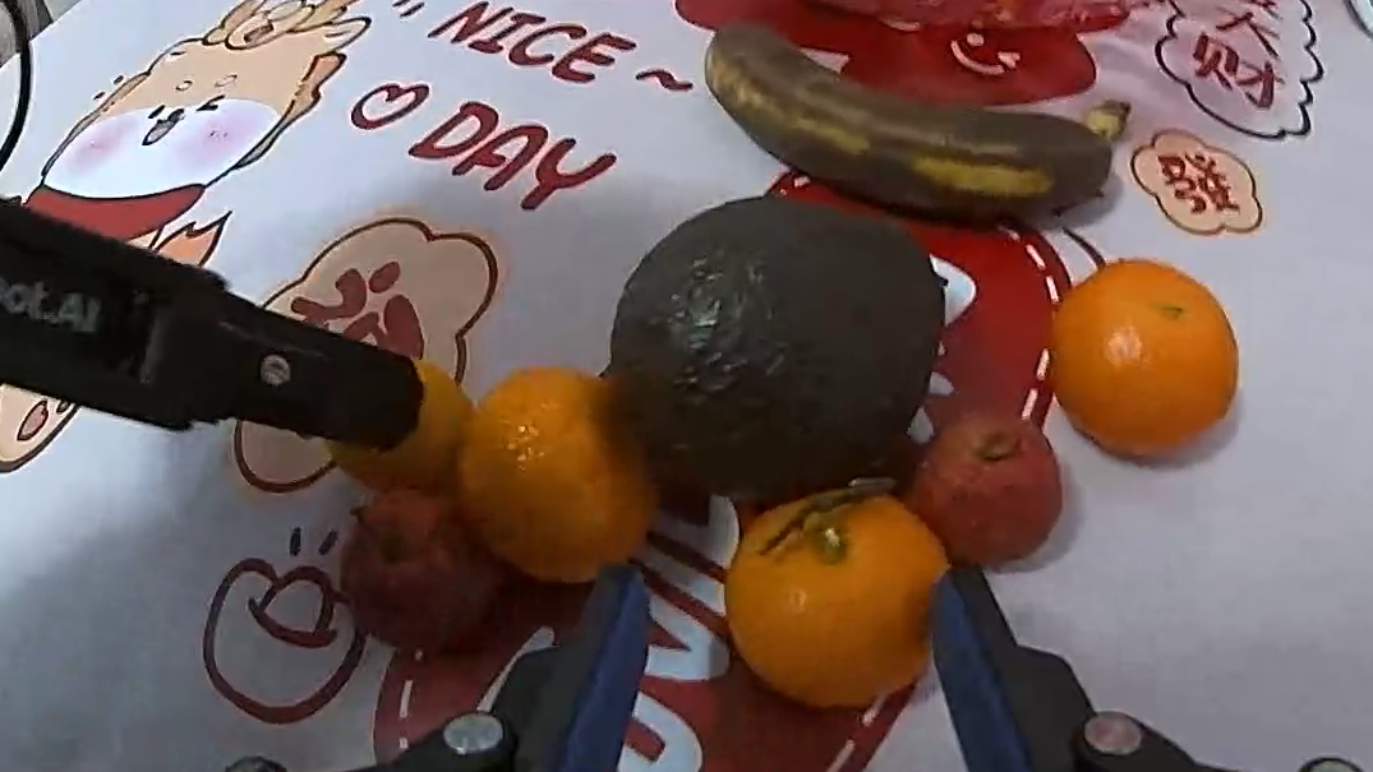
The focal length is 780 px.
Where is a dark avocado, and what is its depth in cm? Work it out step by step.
Pixel: (775, 334)
Edges: (614, 323), (929, 379)
Apparent span = sqrt((929 - 614)^2 + (379 - 323)^2) = 320 px
Physical span: about 5.5 cm
Distance from the camera = focal length * physical span / apparent span = 780 * 5.5 / 320 = 13.4 cm
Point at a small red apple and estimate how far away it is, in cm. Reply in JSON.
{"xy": [989, 484], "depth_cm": 14.1}
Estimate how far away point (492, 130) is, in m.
0.234
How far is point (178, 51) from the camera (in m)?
0.288
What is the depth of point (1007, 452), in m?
0.143
